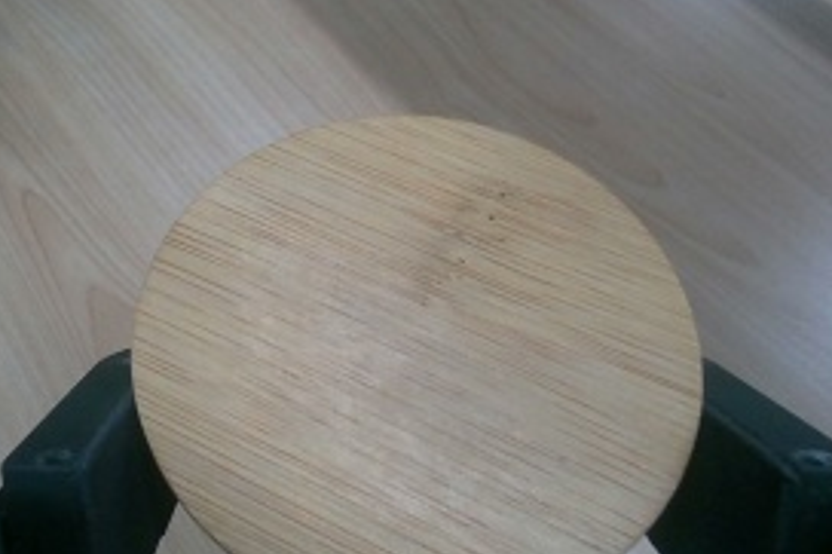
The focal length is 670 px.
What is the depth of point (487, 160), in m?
0.088
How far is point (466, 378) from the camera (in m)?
0.076
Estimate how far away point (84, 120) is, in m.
0.339
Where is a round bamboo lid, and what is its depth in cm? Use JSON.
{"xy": [420, 378], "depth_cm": 7.6}
